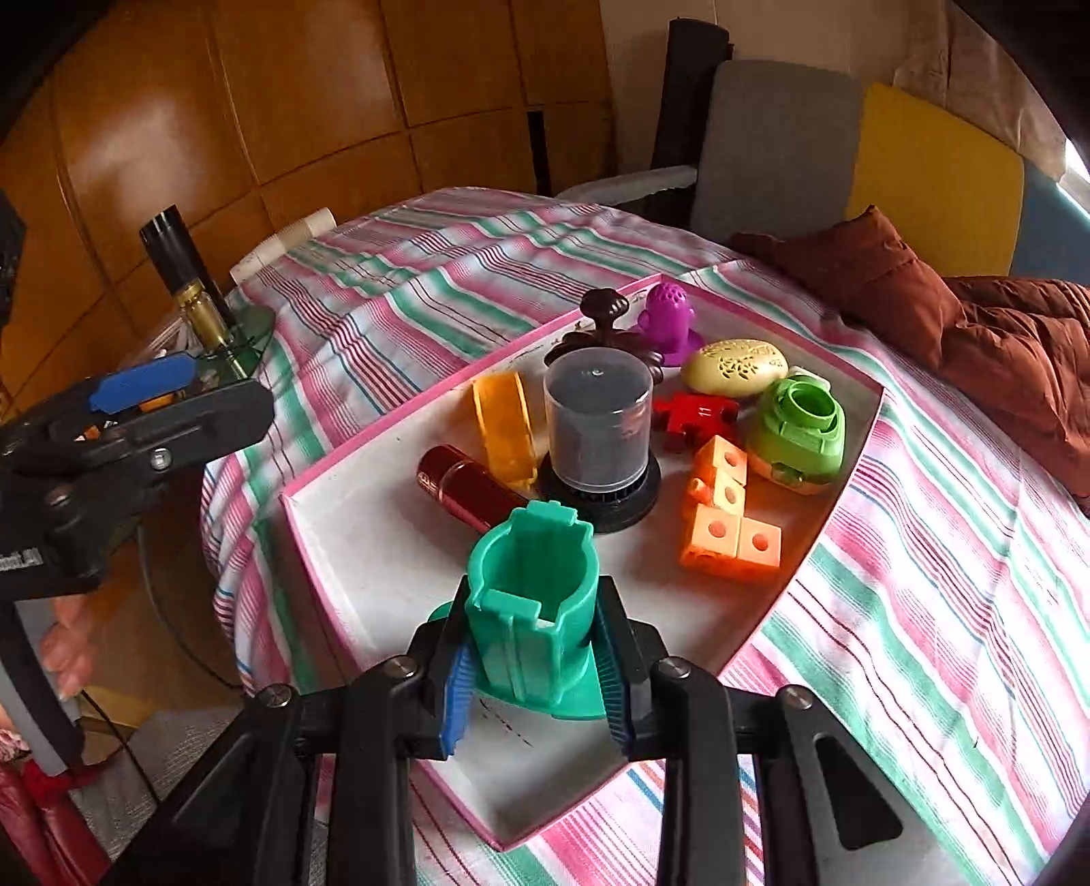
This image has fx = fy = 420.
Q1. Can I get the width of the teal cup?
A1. 2.8 centimeters

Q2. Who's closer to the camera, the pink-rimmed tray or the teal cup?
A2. the teal cup

